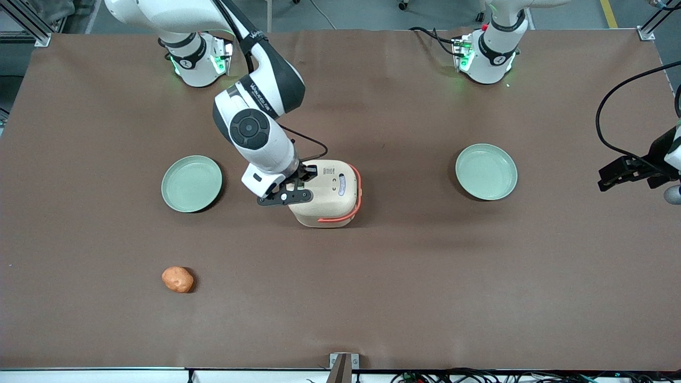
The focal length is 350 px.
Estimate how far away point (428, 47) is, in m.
1.344
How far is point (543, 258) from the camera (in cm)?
105.4
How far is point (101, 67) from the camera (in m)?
1.338
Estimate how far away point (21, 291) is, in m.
1.042
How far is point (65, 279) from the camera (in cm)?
105.3
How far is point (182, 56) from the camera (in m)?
1.160
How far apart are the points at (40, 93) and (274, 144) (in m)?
1.245
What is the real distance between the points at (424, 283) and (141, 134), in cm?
107.4
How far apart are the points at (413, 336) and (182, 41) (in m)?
1.135
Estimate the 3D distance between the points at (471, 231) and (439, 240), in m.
0.105
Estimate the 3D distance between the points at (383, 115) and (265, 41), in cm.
67.0
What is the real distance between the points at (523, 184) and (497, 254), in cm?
25.5
